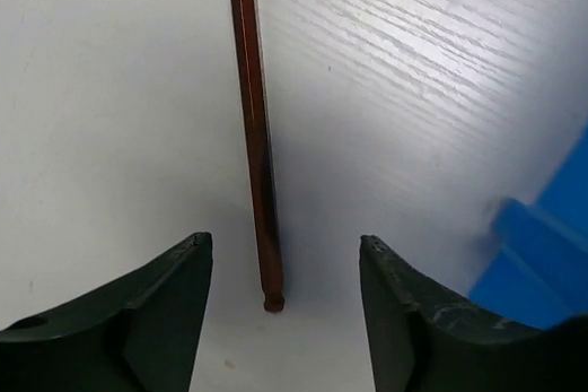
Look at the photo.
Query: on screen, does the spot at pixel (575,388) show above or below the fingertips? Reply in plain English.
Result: The spot at pixel (575,388) appears below the fingertips in the 2D image.
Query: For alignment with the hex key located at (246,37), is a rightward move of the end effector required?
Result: no
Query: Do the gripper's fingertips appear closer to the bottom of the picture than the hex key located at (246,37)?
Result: Yes.
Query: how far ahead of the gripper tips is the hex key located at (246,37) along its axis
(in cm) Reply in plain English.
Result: The hex key located at (246,37) lies ahead of the gripper tips, along the gripper axis, by 9.0 cm.
